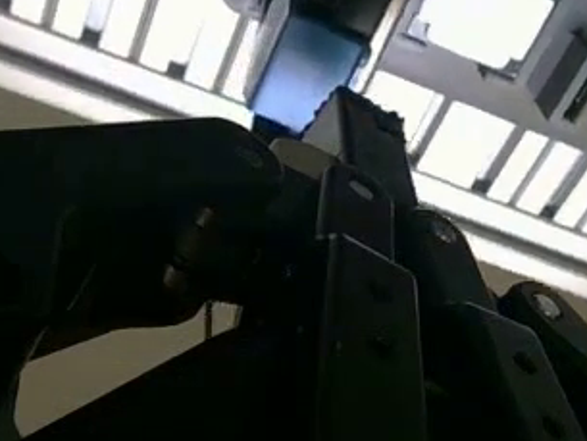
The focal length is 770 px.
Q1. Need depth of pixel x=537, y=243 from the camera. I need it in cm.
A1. 39.9 cm

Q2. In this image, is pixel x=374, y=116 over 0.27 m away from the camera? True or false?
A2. false

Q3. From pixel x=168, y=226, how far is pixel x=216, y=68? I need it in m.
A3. 0.252 m

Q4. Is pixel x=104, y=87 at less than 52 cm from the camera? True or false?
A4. true

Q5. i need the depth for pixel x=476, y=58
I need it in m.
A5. 0.311 m

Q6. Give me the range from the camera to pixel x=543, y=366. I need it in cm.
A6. 9.7 cm

